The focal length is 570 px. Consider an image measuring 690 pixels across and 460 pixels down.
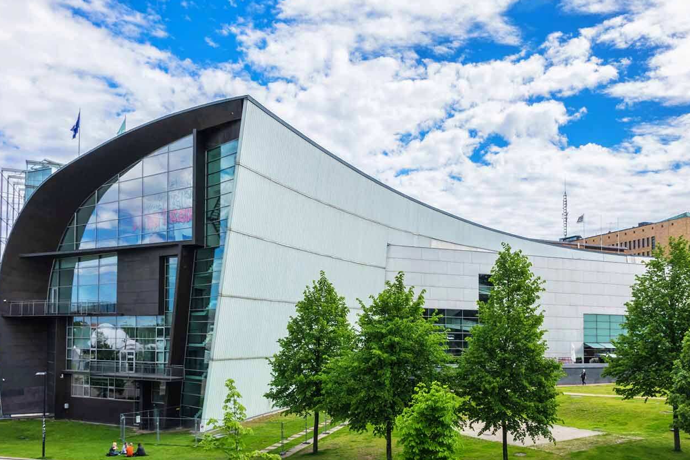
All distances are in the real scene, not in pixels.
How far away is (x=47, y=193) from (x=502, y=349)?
33463 mm

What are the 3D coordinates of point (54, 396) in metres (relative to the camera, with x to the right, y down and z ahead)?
(-21.04, 12.06, 41.44)

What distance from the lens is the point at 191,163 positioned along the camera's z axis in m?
36.7

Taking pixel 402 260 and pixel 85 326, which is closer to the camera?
pixel 85 326

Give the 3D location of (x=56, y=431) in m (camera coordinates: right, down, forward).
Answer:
(-18.32, 12.84, 36.36)

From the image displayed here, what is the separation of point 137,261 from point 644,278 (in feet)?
98.8

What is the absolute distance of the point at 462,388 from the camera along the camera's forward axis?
2319cm

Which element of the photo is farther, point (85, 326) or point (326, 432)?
point (85, 326)

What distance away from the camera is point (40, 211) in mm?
41302

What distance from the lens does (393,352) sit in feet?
73.7

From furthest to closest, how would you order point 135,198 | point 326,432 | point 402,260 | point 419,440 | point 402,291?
point 402,260
point 135,198
point 326,432
point 402,291
point 419,440

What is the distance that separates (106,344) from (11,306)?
350 inches

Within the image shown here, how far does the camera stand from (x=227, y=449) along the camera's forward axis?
64.6 feet

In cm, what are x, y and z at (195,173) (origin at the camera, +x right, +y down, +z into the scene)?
(-936, -351, 3587)

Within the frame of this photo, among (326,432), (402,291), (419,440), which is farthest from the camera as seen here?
(326,432)

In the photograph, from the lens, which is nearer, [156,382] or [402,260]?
[156,382]

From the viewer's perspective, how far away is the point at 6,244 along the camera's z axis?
4182 cm

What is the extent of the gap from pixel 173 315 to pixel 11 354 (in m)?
16.6

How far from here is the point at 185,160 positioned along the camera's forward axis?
37019mm

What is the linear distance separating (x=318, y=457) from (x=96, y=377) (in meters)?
21.2

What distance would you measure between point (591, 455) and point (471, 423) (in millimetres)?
5903

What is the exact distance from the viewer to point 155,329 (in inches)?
1447

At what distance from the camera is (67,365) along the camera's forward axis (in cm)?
4145
